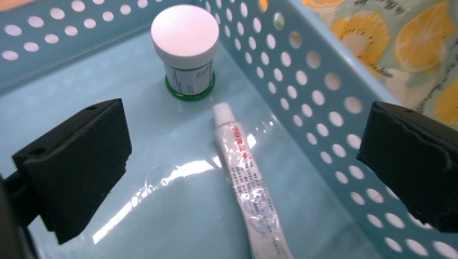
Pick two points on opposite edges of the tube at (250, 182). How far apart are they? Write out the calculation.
Physical size ≈ 1.9 cm
Opposite edges: (233, 189), (262, 178)
Apparent size = √((262 - 233)² + (189 - 178)²) = 31 px
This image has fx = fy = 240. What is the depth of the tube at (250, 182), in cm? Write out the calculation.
Depth = focal length · physical size / apparent size = 240 · 1.9 / 31 = 14.7 cm
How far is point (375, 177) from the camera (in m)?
0.12
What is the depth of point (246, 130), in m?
0.18
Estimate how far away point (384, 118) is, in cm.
7.4
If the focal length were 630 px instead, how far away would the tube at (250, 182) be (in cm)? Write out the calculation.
Depth = focal length · physical size / apparent size = 630 · 1.9 / 31 = 38.6 cm
